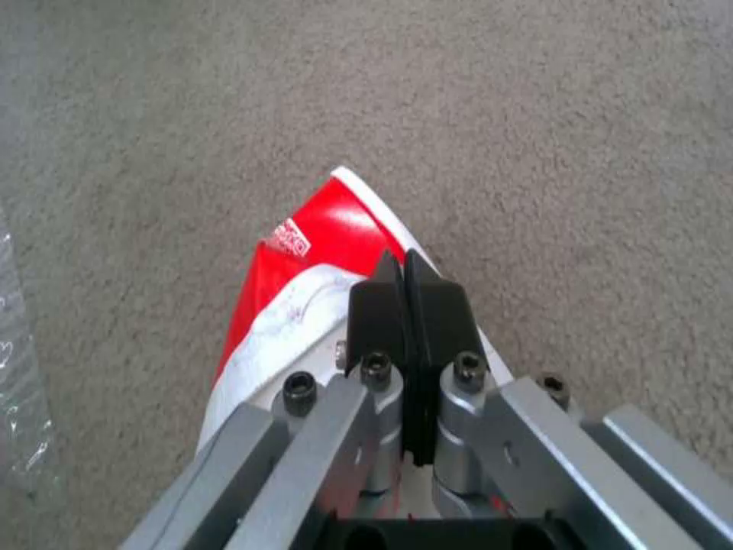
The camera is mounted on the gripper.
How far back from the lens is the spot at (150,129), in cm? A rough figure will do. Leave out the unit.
21
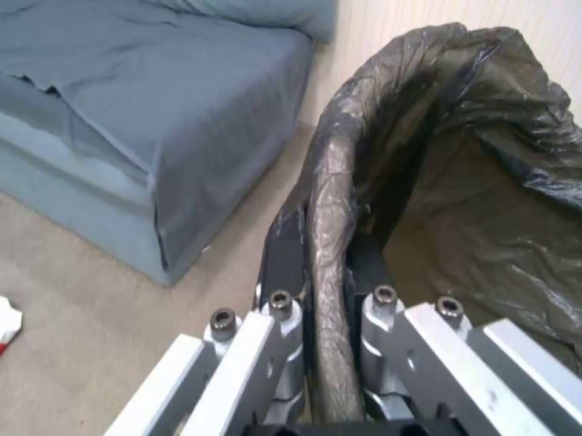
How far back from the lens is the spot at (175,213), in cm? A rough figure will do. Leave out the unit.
51
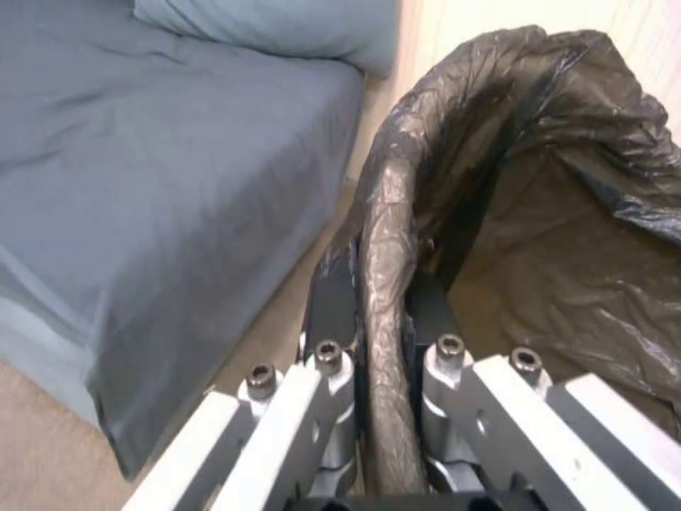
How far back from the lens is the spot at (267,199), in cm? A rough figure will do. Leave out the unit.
51
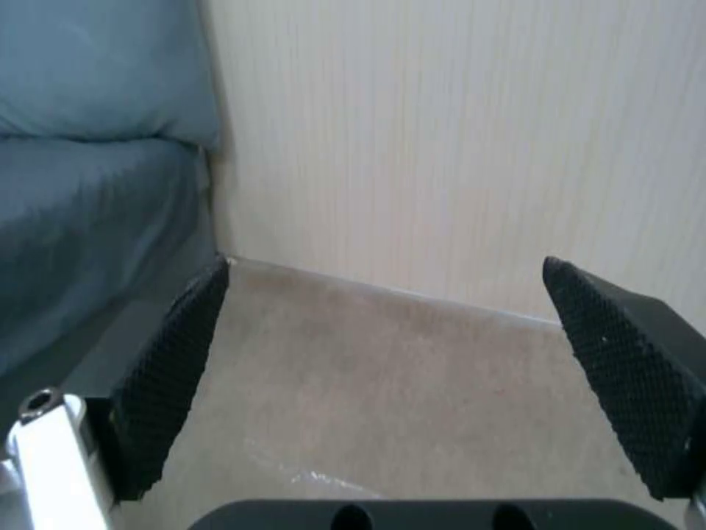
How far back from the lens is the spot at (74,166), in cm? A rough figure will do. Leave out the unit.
70
